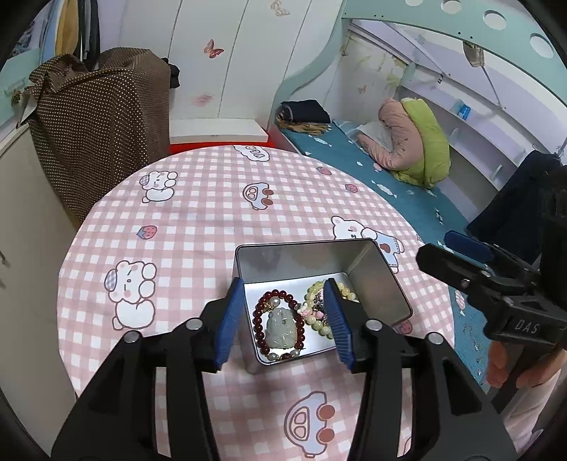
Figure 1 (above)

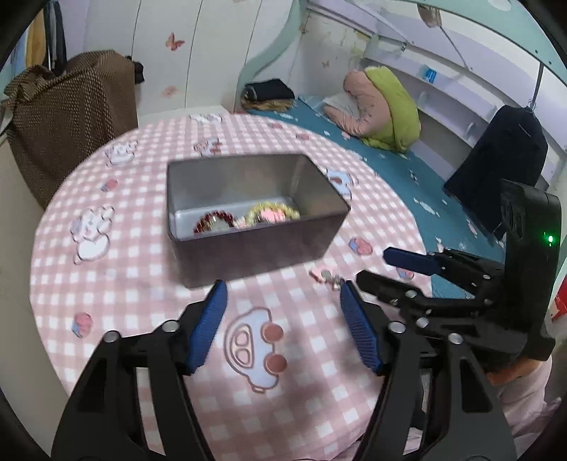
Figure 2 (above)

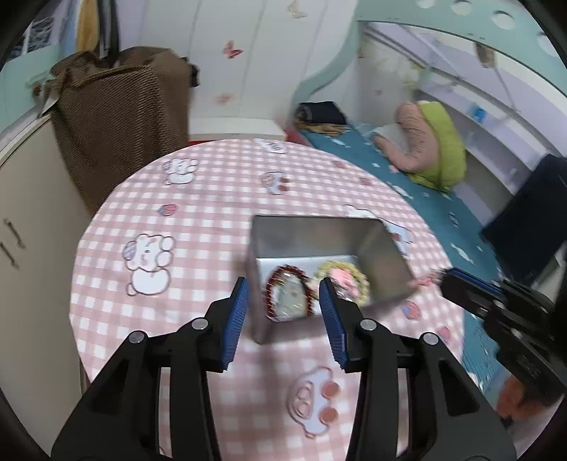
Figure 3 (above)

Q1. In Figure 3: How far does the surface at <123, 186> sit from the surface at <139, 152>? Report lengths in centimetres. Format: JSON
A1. {"estimate_cm": 45.4}

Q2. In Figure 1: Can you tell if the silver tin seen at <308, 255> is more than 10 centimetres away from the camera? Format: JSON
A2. {"estimate": true}

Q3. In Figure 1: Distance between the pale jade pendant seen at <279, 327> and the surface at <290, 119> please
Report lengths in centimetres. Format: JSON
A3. {"estimate_cm": 131.1}

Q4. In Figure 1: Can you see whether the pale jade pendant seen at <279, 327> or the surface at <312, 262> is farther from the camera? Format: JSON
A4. {"estimate": "surface at <312, 262>"}

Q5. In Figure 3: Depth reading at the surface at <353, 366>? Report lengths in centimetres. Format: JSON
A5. {"estimate_cm": 6.3}

